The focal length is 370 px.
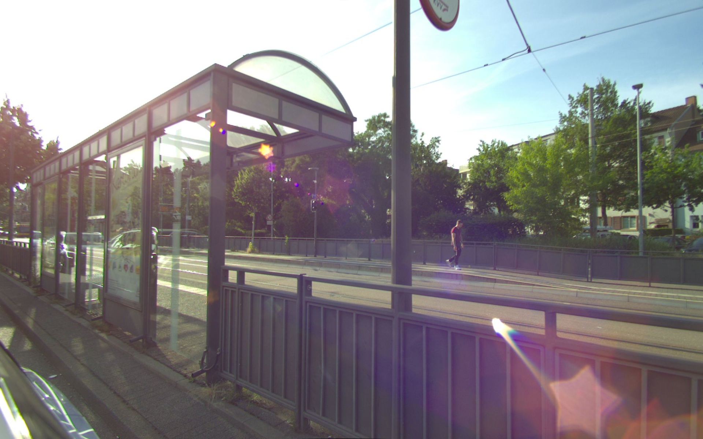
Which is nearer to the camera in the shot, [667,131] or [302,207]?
[302,207]

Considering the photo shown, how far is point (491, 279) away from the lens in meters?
10.4

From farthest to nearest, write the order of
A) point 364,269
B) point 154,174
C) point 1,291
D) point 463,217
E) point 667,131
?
point 667,131, point 463,217, point 364,269, point 1,291, point 154,174

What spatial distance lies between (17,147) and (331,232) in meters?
28.7

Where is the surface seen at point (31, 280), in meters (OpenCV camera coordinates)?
(-7.25, 1.39, 8.42)

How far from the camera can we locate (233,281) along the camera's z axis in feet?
37.9

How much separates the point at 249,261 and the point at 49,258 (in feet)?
37.3

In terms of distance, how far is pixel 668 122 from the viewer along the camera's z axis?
132 ft

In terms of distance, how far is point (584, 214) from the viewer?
2235 cm

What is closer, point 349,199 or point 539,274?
point 539,274

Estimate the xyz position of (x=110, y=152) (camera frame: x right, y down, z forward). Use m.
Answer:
(-3.05, -0.83, 4.72)

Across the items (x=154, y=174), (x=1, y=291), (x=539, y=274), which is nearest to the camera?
(x=154, y=174)

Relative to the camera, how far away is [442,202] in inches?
1231

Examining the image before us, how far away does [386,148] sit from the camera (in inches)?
74.4

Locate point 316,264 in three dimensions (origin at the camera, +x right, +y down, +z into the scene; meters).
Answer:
(-1.22, 1.86, 15.03)

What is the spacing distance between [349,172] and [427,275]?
67.6ft

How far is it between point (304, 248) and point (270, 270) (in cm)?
455

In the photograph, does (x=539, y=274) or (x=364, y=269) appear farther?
(x=539, y=274)

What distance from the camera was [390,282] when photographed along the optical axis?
38.7 feet

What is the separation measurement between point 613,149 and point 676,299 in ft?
109

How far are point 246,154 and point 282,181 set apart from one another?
153ft

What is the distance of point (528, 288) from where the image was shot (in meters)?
9.61

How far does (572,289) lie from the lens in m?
9.04
